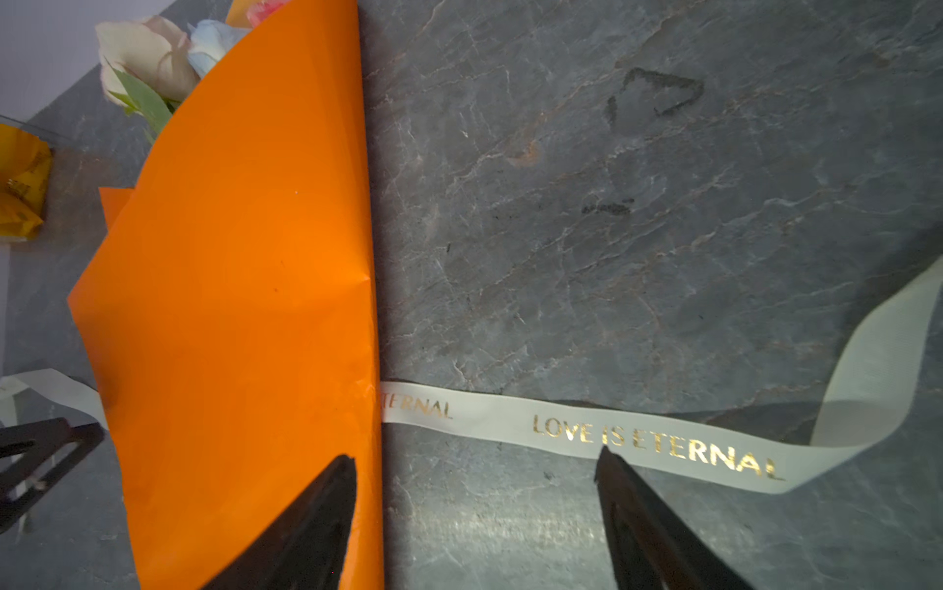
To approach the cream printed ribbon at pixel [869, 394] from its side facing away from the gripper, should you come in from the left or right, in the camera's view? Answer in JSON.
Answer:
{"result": "right"}
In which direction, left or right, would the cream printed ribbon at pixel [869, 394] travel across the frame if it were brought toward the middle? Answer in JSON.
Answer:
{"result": "left"}
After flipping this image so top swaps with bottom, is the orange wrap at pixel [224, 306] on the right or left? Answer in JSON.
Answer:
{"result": "left"}
